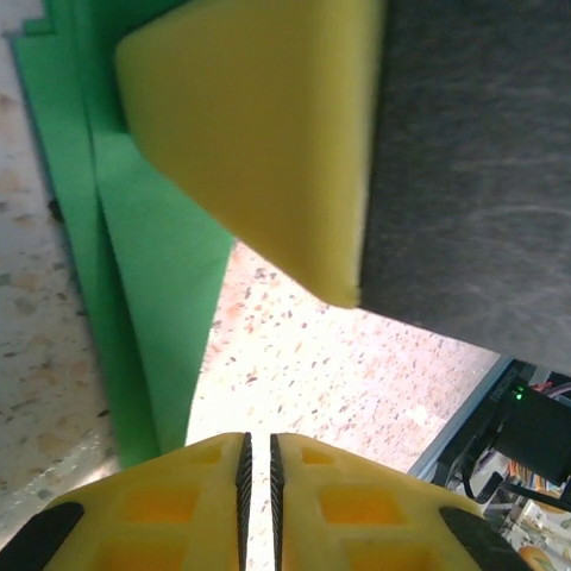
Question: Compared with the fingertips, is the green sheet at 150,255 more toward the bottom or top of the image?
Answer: Top

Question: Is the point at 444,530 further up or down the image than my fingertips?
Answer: Down

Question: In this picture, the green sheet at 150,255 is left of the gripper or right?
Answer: Left

